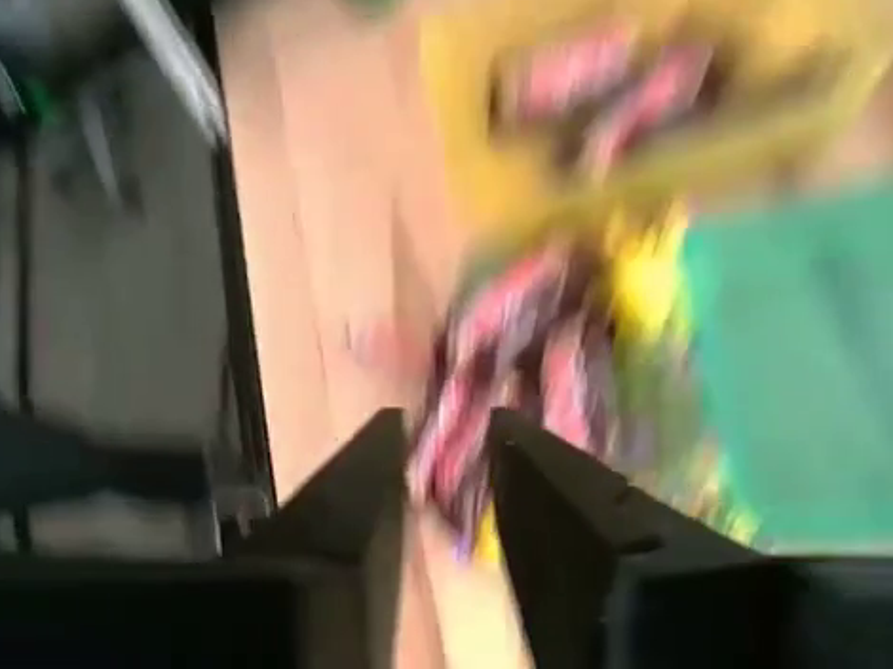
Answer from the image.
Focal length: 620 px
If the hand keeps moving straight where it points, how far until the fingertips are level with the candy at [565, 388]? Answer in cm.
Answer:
About 15.3 cm along the axis.
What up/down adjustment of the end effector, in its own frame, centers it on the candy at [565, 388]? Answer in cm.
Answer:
Move 6.7 cm down.
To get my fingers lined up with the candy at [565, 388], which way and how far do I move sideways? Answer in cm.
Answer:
Maybe 6.5 cm to the right.
